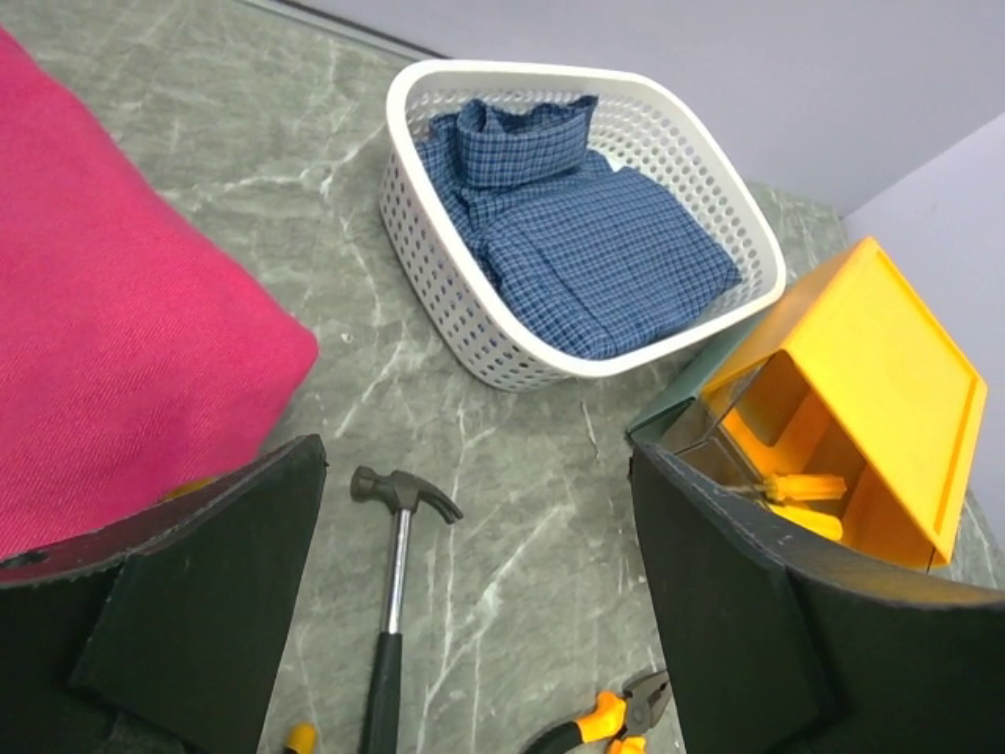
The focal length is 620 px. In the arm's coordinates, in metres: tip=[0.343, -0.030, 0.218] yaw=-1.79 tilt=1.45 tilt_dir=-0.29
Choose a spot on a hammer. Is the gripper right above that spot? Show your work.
Hammer: pixel (399, 490)
Going straight down, the gripper lands at: (282, 603)
Offset right in the image ≈ 0.048 m
Offset up in the image ≈ 0.064 m
Image right, in the arm's axes = (cos(yaw), sin(yaw)) = (cos(-1.79), sin(-1.79)) = (-0.217, -0.976)
Image up, in the arm's axes = (-sin(yaw), cos(yaw)) = (0.976, -0.217)
Move = offset right · image right + offset up · image up = 0.048 · (-0.217, -0.976) + 0.064 · (0.976, -0.217) = (0.052, -0.061) m
New position = tip + move = (0.343, -0.030) + (0.052, -0.061) = (0.395, -0.091) m
Distance to move = √(0.052² + (-0.061)²) = 0.080 m
Lined up (within 0.02 m)? 0.080 ≥ 0.02, so no
